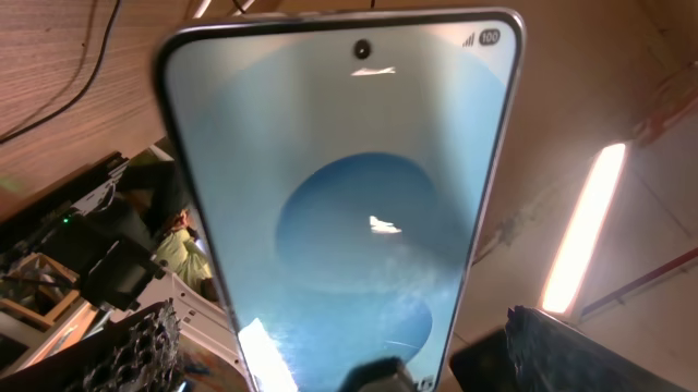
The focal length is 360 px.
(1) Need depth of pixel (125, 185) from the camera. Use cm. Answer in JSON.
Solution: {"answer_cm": 162.3}
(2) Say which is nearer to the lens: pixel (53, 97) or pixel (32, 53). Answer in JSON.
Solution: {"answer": "pixel (32, 53)"}
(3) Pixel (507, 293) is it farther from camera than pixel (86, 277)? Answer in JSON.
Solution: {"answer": true}
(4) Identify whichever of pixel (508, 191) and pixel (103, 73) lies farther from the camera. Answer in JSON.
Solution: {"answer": "pixel (508, 191)"}
